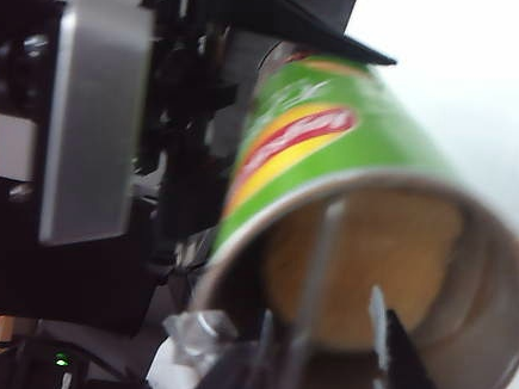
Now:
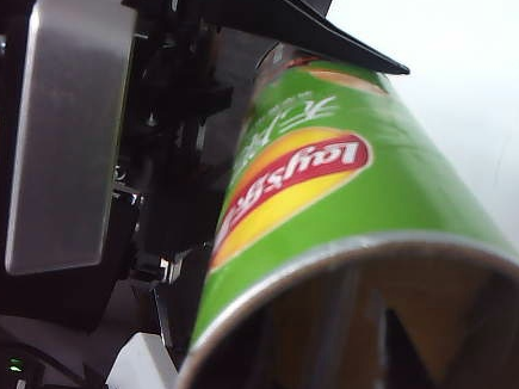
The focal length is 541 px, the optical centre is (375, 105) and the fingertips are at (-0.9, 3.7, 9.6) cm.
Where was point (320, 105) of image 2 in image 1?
[315, 88]
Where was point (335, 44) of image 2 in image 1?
[328, 40]
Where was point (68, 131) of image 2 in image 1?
[97, 116]
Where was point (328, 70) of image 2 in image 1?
[323, 62]
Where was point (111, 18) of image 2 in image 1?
[132, 17]
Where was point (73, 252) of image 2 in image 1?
[100, 223]
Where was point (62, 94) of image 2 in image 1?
[92, 84]
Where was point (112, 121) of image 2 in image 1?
[133, 105]
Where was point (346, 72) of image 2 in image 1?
[339, 63]
